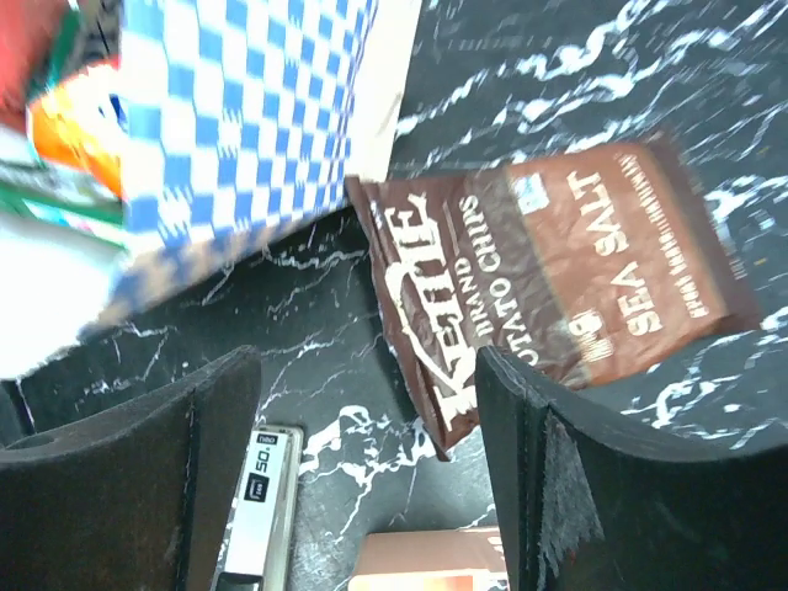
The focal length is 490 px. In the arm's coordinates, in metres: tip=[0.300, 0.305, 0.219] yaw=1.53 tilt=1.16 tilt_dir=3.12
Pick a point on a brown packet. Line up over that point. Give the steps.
Brown packet: at (584, 261)
Spot straight below the gripper: (386, 401)
Error right in the picture ≈ 0.136 m
Error up in the picture ≈ 0.091 m
Picture right, in the arm's axes = (cos(yaw), sin(yaw)) = (cos(1.53), sin(1.53)) = (0.041, 0.999)
Picture up, in the arm's axes = (-sin(yaw), cos(yaw)) = (-0.999, 0.041)
Move = error right × picture right + error up × picture up = 0.136 × (0.041, 0.999) + 0.091 × (-0.999, 0.041) = (-0.085, 0.140) m
New position = tip + move = (0.300, 0.305) + (-0.085, 0.140) = (0.215, 0.445) m
Distance to move = √((-0.085)² + 0.140²) = 0.164 m
Lined up already (within 0.02 m)? 0.164 ≥ 0.02, so no
